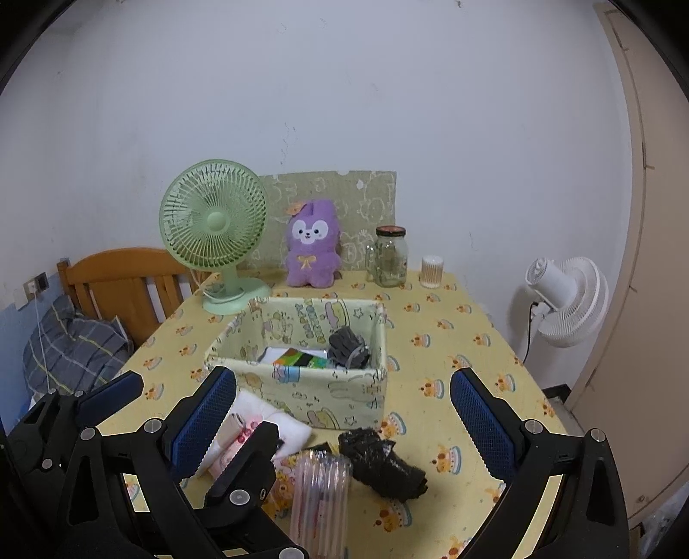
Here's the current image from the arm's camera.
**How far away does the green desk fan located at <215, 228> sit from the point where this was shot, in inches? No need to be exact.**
17 inches

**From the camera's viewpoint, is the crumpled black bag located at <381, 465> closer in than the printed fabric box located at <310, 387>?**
yes

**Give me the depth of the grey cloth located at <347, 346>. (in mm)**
353 millimetres

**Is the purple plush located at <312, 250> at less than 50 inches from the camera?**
yes

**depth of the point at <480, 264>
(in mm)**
730 millimetres

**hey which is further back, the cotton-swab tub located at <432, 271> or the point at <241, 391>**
the cotton-swab tub located at <432, 271>

